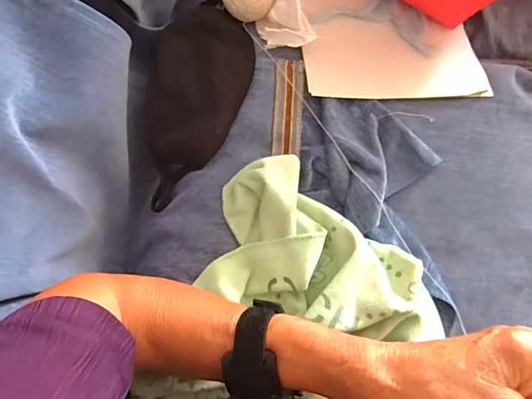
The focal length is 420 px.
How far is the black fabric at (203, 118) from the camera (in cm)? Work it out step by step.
Edges: (210, 1), (156, 211)
True size ≈ 22.3 cm
Apparent size = √((210 - 156)² + (211 - 1)²) = 217 px
Depth = focal length × true size / apparent size = 420 × 22.3 / 217 = 43.2 cm
